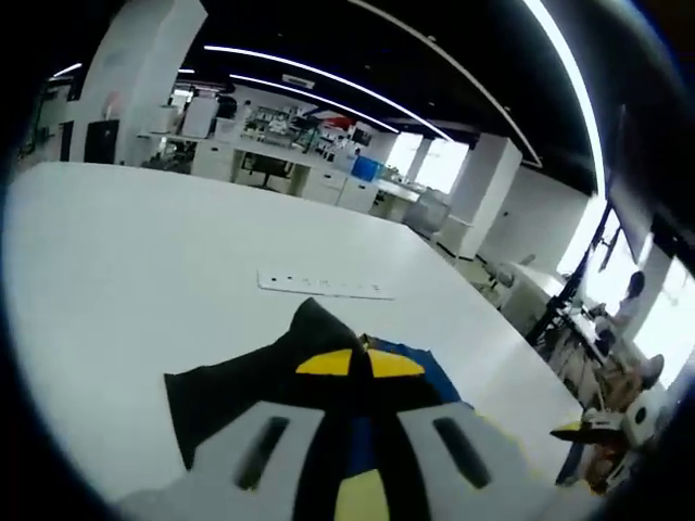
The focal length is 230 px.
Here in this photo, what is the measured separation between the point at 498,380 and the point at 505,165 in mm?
4607

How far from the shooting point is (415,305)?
0.523 m

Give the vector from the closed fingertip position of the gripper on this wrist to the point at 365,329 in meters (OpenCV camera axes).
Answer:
(0.017, 0.080, 0.264)

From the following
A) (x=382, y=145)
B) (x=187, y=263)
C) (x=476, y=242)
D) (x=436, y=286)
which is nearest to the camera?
(x=187, y=263)

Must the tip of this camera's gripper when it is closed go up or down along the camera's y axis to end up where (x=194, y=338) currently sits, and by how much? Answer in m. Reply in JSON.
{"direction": "down", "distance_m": 0.058}

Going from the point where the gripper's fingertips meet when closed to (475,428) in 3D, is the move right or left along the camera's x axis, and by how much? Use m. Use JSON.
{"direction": "right", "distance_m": 0.034}

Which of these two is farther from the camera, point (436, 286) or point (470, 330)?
point (436, 286)

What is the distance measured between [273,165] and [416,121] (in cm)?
468.9

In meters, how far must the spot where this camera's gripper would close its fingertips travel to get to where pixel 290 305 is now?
0.270

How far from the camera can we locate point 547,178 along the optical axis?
352.7cm

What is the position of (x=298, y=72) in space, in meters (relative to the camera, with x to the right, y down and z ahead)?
(-1.527, -4.710, 4.372)

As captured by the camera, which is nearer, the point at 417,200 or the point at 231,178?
the point at 231,178

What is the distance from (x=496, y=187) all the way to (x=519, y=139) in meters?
1.253

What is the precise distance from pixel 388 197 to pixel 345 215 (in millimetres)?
2681

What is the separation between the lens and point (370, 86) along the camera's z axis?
422.8 centimetres

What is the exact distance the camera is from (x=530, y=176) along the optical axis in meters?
3.892

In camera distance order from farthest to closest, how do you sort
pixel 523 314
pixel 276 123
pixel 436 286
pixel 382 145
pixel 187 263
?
1. pixel 382 145
2. pixel 276 123
3. pixel 523 314
4. pixel 436 286
5. pixel 187 263

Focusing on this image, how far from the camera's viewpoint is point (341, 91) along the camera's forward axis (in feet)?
17.371

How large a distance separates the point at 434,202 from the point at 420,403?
2.900 m

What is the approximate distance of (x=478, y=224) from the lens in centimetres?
402.9

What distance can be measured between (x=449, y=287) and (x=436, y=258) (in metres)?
0.232

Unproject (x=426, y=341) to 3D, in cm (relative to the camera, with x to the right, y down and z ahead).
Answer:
(13.6, 17.0, 41.6)

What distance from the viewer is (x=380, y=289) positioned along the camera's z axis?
1.732ft

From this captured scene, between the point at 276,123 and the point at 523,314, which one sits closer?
the point at 523,314

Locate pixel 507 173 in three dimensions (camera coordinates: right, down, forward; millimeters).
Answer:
(3017, -1647, 3678)

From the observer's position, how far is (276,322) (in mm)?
322

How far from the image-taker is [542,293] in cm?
152.3
